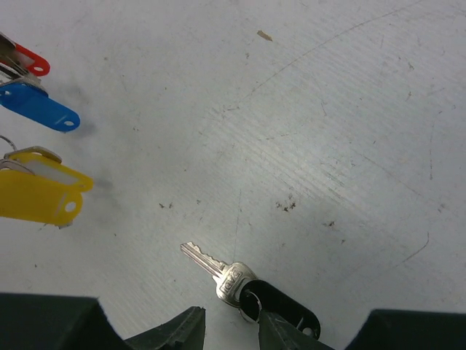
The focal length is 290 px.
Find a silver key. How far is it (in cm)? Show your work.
Location: (228, 277)
Edge pixels: (182, 251), (241, 287)
Span in pixels = sqrt((241 - 182)^2 + (287 - 251)^2) = 69 px
Actual span: about 4.1 cm
Distance = focal length * actual span / span in pixels = 290 * 4.1 / 69 = 17.2 cm
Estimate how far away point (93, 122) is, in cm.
20.7
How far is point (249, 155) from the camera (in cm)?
17.4
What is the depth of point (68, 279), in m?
0.197
